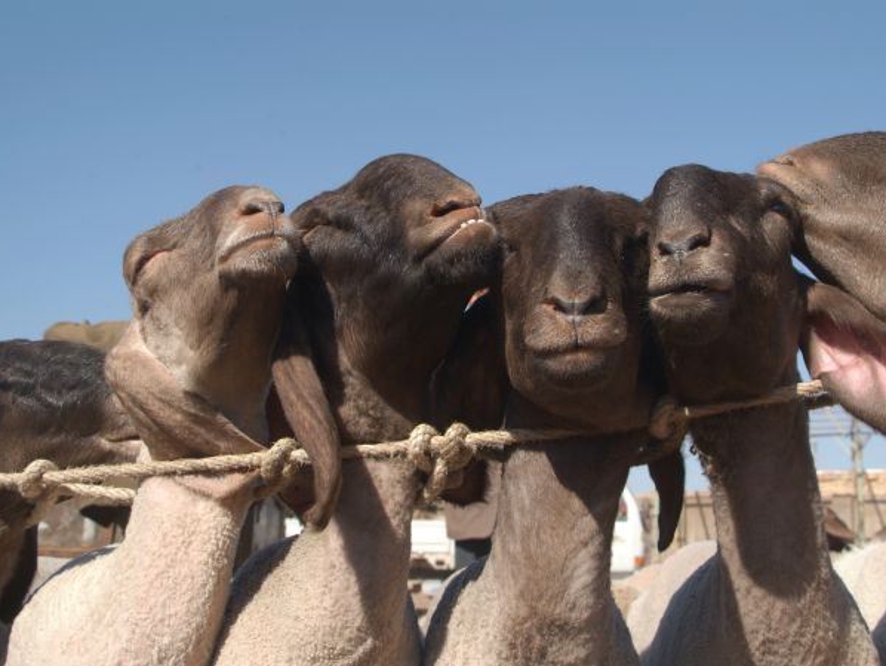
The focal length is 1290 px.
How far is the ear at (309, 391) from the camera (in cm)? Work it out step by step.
Edges: (293, 282), (317, 530)
True size ≈ 23.7 cm
Size in pixels = √((317 − 293)² + (530 − 282)²) = 249 px
Distance from the camera = focal length × true size ÷ size in pixels = 1290 × 23.7 ÷ 249 = 122.8 cm
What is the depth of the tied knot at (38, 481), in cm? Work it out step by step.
Edges: (18, 490), (58, 490)
True size ≈ 3.8 cm
Size in pixels = 58 − 18 = 40 px
Distance from the camera = focal length × true size ÷ size in pixels = 1290 × 3.8 ÷ 40 = 122.5 cm
